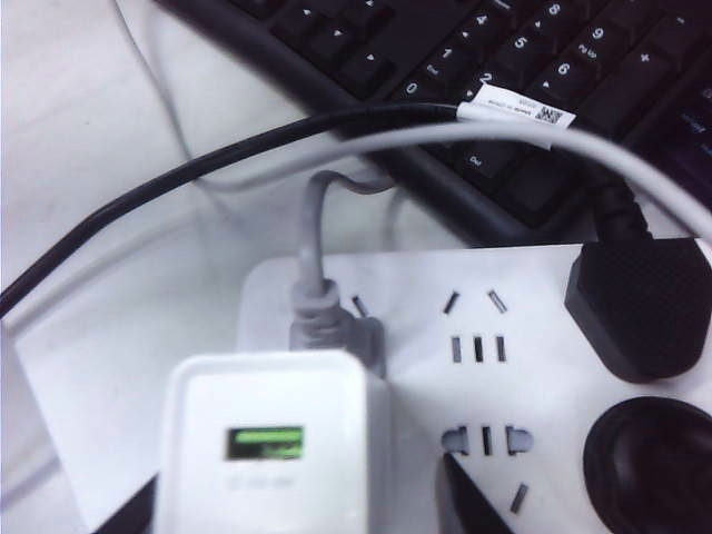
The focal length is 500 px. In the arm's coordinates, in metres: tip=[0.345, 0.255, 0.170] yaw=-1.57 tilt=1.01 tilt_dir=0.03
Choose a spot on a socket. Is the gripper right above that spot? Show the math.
Socket: pixel (478, 300)
Spot straight below the gripper: (315, 462)
Gap right in the image ~ 0.041 m
Gap up in the image ~ 0.051 m
Image right, in the arm's axes = (cos(yaw), sin(yaw)) = (cos(-1.57), sin(-1.57)) = (0.001, -1.000)
Image up, in the arm's axes = (-sin(yaw), cos(yaw)) = (1.000, 0.001)
Move = gap right * image right + gap up * image up = 0.041 * (0.001, -1.000) + 0.051 * (1.000, 0.001) = (0.051, -0.041) m
New position = tip + move = (0.345, 0.255) + (0.051, -0.041) = (0.396, 0.214) m
Length of the move = sqrt(0.051**2 + (-0.041)**2) = 0.065 m
Lined up (within 0.02 m)? 0.065 >= 0.02, so no
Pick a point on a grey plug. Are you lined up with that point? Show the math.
Grey plug: pixel (328, 318)
Spot straight below the gripper: (315, 462)
Gap right in the image ~ 0.000 m
Gap up in the image ~ 0.032 m
Image right, in the arm's axes = (cos(yaw), sin(yaw)) = (cos(-1.57), sin(-1.57)) = (0.001, -1.000)
Image up, in the arm's axes = (-sin(yaw), cos(yaw)) = (1.000, 0.001)
Move = gap right * image right + gap up * image up = 0.000 * (0.001, -1.000) + 0.032 * (1.000, 0.001) = (0.032, 0.000) m
New position = tip + move = (0.345, 0.255) + (0.032, 0.000) = (0.377, 0.255) m
Length of the move = sqrt(0.032**2 + 0.000**2) = 0.032 m
Lined up (within 0.02 m)? 0.032 >= 0.02, so no
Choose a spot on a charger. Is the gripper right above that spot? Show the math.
Charger: pixel (273, 445)
Spot straight below the gripper: (315, 462)
Gap right in the image ~ -0.004 m
Gap up in the image ~ 0.000 m
Image right, in the arm's axes = (cos(yaw), sin(yaw)) = (cos(-1.57), sin(-1.57)) = (0.001, -1.000)
Image up, in the arm's axes = (-sin(yaw), cos(yaw)) = (1.000, 0.001)
Move = gap right * image right + gap up * image up = -0.004 * (0.001, -1.000) + 0.000 * (1.000, 0.001) = (0.000, 0.004) m
New position = tip + move = (0.345, 0.255) + (0.000, 0.004) = (0.345, 0.259) m
Length of the move = sqrt(0.000**2 + 0.004**2) = 0.004 m
Lined up (within 0.02 m)? 0.004 < 0.02, so yes
